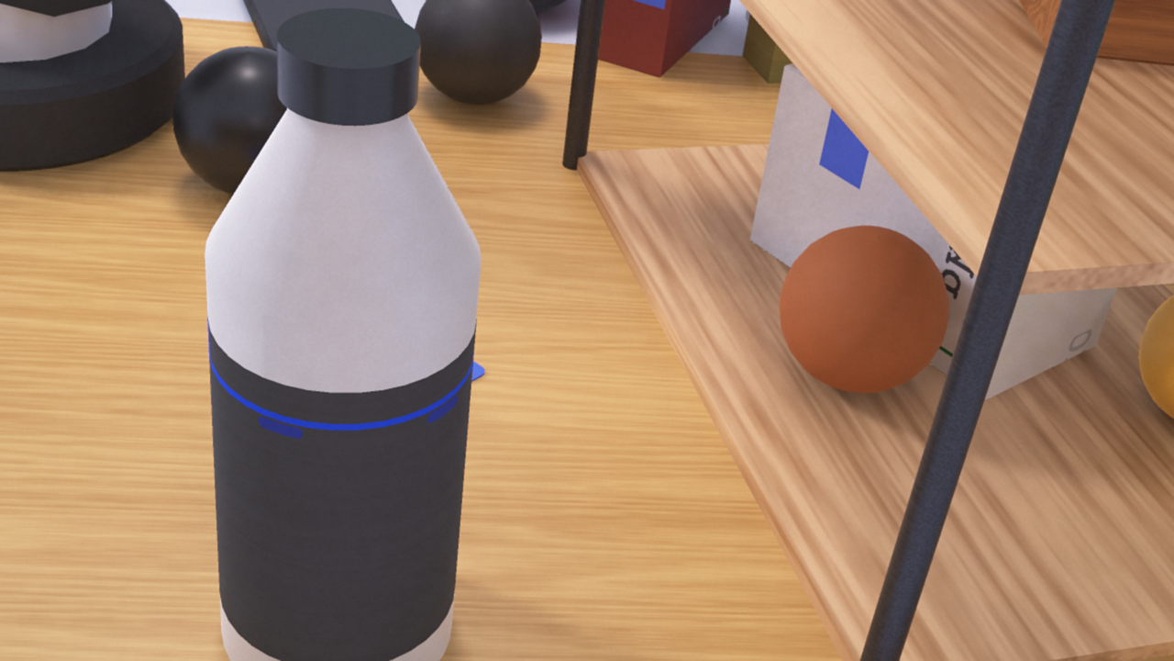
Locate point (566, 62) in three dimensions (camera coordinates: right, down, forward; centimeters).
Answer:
(-1.0, -12.9, 72.7)

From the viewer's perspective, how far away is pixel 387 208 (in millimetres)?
323

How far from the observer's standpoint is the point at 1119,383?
543 millimetres

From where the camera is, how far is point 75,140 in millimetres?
591

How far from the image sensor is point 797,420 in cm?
50.4

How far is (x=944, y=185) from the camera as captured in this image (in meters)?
0.36

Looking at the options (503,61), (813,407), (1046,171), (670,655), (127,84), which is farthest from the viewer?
(503,61)

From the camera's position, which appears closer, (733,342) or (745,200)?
(733,342)

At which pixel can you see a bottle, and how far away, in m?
(340,362), 0.328 m

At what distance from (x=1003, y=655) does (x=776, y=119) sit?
225 millimetres

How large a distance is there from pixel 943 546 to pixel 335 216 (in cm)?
23.3

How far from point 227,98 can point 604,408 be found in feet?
0.60

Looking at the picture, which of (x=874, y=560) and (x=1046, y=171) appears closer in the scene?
(x=1046, y=171)

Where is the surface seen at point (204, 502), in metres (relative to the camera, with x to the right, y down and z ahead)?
(-0.114, 0.051, 0.450)

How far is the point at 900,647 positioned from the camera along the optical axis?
0.40 metres

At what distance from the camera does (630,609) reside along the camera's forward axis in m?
0.43

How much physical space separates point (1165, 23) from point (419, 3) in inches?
16.95

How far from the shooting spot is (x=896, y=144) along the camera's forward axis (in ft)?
1.25
